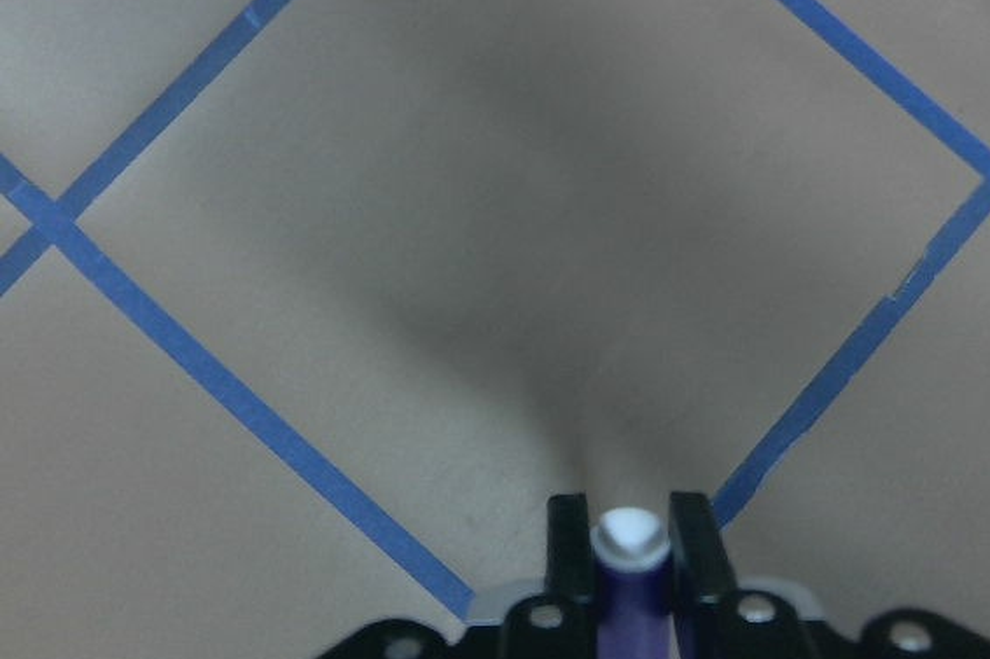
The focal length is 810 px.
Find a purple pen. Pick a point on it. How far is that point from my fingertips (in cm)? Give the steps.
Where the fingertips would meet: at (627, 545), depth ~ 16.0 cm
Purple pen: at (627, 539), depth ~ 13.9 cm
Forward = object depth - fingertip depth = 13.9 - 16.0 = -2.1 cm
Right of the fingertips ~ -0.2 cm
Down from the fingertips ~ -0.9 cm
Distance = sqrt(forward**2 + right**2 + down**2) = sqrt((-2.1)**2 + (-0.2)**2 + (-0.9)**2) = 2.3 cm
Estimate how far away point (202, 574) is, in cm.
27.3
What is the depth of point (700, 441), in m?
0.28
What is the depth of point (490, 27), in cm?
29.4
